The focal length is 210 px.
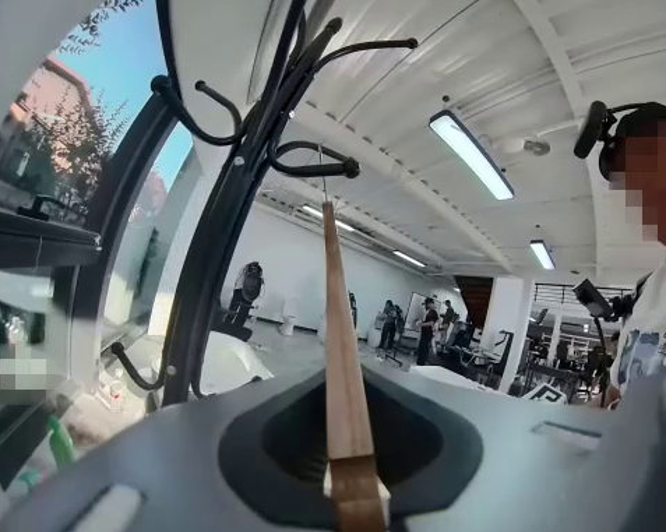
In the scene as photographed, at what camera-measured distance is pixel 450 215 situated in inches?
108.61

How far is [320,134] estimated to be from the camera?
197.4 centimetres

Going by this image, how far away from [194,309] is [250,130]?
214mm

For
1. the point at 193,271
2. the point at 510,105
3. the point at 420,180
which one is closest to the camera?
the point at 193,271

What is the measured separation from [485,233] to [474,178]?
1.568 metres

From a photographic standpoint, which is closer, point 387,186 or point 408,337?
point 387,186

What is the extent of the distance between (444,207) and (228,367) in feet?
10.402

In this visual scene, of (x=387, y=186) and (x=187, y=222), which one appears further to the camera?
(x=387, y=186)

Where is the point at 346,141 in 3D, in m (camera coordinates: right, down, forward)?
(0.136, -1.313, 2.034)

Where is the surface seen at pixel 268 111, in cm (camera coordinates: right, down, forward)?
(-7.9, -18.7, 21.7)

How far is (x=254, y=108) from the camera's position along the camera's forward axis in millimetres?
220

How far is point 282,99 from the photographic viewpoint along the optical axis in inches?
9.23

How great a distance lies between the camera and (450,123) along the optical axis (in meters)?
1.187

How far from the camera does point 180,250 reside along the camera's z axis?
54.98 inches

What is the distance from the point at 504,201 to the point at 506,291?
115.36 inches

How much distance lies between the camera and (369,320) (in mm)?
4889

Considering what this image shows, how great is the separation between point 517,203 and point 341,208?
110.34 inches

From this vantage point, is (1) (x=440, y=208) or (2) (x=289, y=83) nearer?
(2) (x=289, y=83)

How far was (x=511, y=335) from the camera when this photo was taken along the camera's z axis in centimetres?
363.0

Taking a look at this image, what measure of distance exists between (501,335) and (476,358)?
2.789ft

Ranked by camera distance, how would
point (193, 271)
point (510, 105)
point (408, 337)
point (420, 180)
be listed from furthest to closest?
point (408, 337), point (420, 180), point (510, 105), point (193, 271)

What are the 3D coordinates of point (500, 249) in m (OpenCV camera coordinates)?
(3.250, -0.328, 3.419)

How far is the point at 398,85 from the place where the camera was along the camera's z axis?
1331mm
